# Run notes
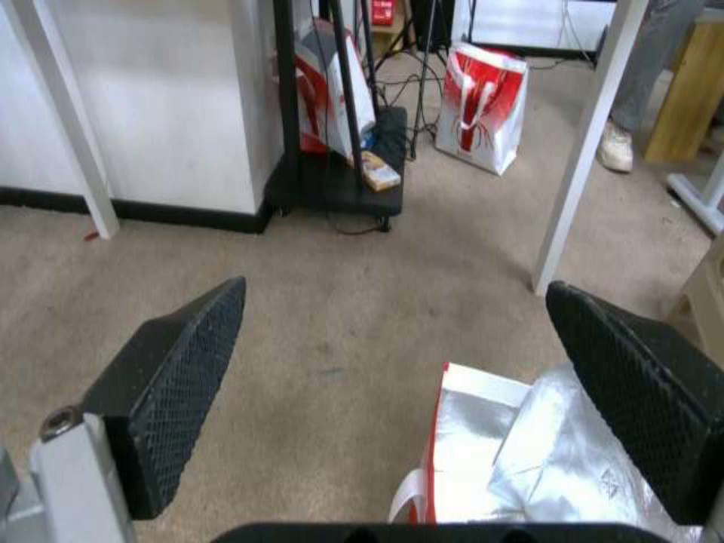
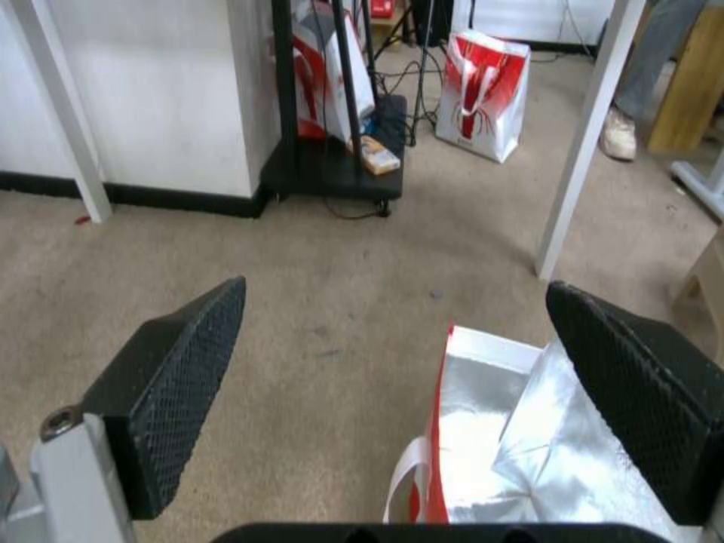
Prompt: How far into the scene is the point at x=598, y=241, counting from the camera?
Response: 41.5 in

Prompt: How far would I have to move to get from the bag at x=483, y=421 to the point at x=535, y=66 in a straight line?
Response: 93.7 in

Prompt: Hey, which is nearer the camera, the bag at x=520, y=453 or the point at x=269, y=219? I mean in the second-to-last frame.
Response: The bag at x=520, y=453

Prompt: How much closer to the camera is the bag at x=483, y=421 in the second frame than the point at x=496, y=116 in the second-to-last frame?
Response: 34.1 in

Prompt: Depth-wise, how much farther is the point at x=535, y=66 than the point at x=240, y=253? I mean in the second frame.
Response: 52.9 in

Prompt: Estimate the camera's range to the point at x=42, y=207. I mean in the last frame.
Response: 41.7 in

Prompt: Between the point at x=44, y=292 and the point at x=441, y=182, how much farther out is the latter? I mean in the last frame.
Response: 16.0 in

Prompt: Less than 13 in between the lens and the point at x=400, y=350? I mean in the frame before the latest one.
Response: No

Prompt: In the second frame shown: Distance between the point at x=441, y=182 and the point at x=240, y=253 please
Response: 27.0 in

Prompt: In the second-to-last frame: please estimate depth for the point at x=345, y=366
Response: 31.1 in

